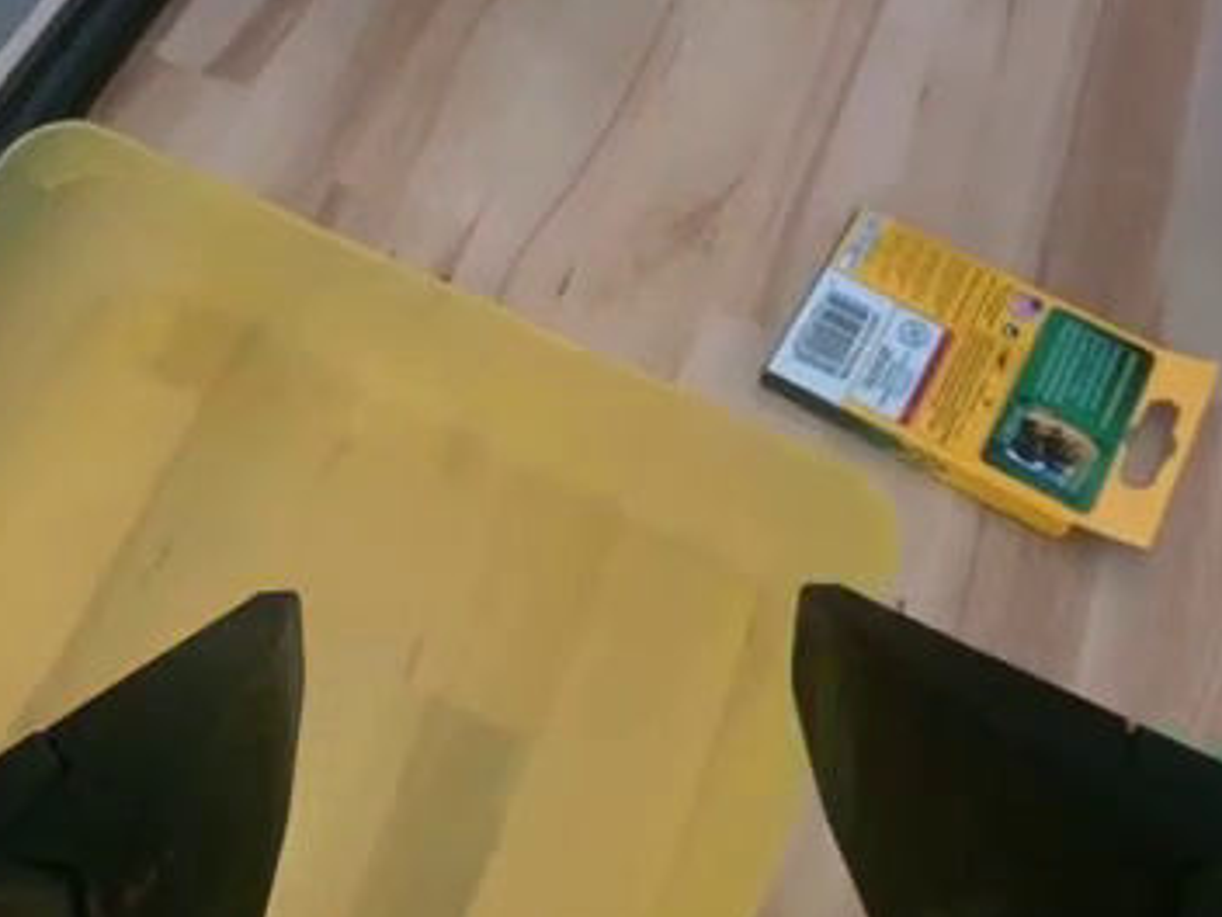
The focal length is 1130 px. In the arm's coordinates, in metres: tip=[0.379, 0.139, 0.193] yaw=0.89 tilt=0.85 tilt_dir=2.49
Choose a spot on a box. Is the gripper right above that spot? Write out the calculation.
Box: at (980, 373)
Where the gripper would land: (534, 887)
Gap right in the image ≈ 0.140 m
Gap up in the image ≈ 0.143 m
Image right, in the arm's axes = (cos(yaw), sin(yaw)) = (cos(0.89), sin(0.89)) = (0.629, 0.777)
Image up, in the arm's axes = (-sin(yaw), cos(yaw)) = (-0.777, 0.629)
Move = gap right × image right + gap up × image up = 0.140 × (0.629, 0.777) + 0.143 × (-0.777, 0.629) = (-0.023, 0.199) m
New position = tip + move = (0.379, 0.139) + (-0.023, 0.199) = (0.356, 0.338) m
Length of the move = √((-0.023)² + 0.199²) = 0.200 m
Lined up (within 0.02 m)? 0.200 ≥ 0.02, so no
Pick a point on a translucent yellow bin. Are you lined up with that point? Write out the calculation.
Translucent yellow bin: at (161, 408)
Where the gripper would land: (534, 887)
Gap right in the image ≈ -0.112 m
Gap up in the image ≈ 0.140 m
Image right, in the arm's axes = (cos(yaw), sin(yaw)) = (cos(0.89), sin(0.89)) = (0.629, 0.777)
Image up, in the arm's axes = (-sin(yaw), cos(yaw)) = (-0.777, 0.629)
Move = gap right × image right + gap up × image up = -0.112 × (0.629, 0.777) + 0.140 × (-0.777, 0.629) = (-0.179, 0.001) m
New position = tip + move = (0.379, 0.139) + (-0.179, 0.001) = (0.200, 0.140) m
Length of the move = √((-0.179)² + 0.001²) = 0.179 m
Lined up (within 0.02 m)? 0.179 ≥ 0.02, so no
